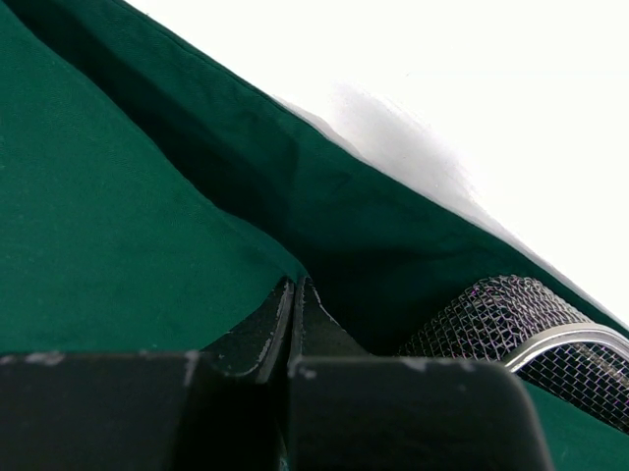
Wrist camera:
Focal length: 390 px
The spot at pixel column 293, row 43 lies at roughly 16.4 cm from the camera.
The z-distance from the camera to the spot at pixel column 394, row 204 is 19.3 cm.
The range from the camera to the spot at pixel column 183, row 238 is 20.4 cm.
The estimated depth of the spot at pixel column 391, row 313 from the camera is 21.4 cm.
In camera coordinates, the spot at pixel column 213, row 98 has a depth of 17.3 cm.
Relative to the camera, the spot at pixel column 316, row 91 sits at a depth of 17.2 cm.
